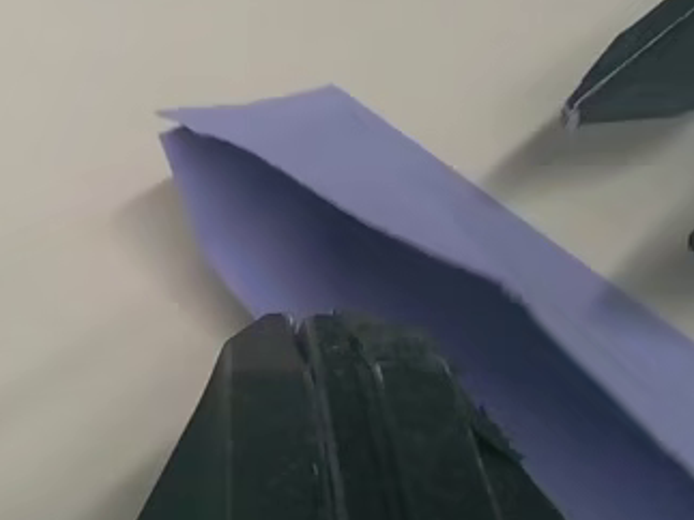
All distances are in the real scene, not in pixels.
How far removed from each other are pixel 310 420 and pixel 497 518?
1.6 cm

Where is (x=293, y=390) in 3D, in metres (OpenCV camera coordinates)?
(-0.004, 0.011, 0.070)

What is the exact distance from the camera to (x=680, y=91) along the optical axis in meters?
0.197

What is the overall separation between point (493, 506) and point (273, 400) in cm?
1.8

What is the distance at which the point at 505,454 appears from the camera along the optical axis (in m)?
0.068

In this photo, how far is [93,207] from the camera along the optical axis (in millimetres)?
157

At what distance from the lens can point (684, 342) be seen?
0.588 feet

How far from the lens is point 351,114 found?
190mm

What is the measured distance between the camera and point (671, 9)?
0.187m

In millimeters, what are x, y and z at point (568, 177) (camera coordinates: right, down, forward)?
(51, -19, 203)

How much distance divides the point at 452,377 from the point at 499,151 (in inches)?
5.34

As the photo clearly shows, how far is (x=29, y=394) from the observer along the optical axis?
5.16 inches

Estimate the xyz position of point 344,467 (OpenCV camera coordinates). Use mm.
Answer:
(0, 15, 63)

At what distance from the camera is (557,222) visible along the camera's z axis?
0.192 metres

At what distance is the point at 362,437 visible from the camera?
0.066 meters
